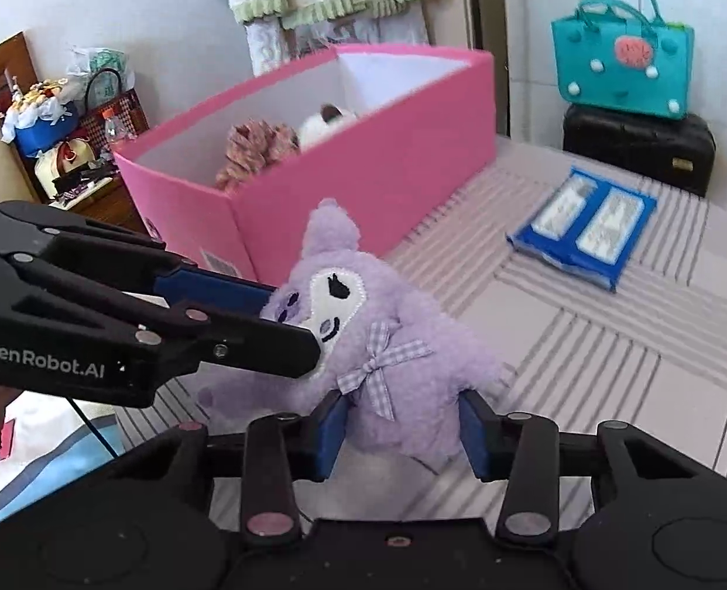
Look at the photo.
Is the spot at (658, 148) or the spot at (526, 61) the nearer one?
spot at (658, 148)
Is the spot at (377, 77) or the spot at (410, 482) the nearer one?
spot at (410, 482)
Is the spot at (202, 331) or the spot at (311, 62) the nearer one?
spot at (202, 331)
